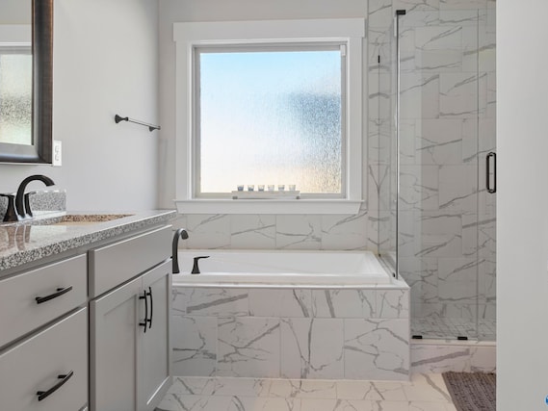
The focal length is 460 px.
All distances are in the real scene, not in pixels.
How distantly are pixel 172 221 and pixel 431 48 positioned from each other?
217 centimetres

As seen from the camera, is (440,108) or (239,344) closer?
(239,344)

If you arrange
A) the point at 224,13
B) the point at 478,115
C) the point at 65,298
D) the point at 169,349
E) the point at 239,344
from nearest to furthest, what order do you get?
the point at 65,298 < the point at 169,349 < the point at 239,344 < the point at 478,115 < the point at 224,13

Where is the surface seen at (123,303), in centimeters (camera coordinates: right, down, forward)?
(-49, 32, 153)

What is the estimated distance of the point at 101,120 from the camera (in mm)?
2620

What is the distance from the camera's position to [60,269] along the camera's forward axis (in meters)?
1.13

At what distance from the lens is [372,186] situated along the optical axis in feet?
11.1

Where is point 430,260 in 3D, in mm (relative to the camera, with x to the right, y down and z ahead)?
(995, 350, 2938)

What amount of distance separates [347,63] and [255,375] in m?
2.29

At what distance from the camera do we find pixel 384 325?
234cm

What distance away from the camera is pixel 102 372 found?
4.48ft

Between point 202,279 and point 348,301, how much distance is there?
772mm

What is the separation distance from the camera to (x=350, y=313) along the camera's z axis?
7.73ft

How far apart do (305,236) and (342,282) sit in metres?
1.03

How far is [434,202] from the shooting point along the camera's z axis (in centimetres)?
293

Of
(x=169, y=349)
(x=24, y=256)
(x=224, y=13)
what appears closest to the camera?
(x=24, y=256)

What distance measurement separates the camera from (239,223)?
3.47 metres

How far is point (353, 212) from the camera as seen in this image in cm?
339

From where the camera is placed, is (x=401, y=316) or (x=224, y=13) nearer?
(x=401, y=316)

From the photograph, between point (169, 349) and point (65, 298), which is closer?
point (65, 298)

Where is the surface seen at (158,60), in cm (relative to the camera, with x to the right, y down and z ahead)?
(-87, -109, 350)

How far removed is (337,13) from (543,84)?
2.63 meters

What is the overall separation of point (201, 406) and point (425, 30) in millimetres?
2541
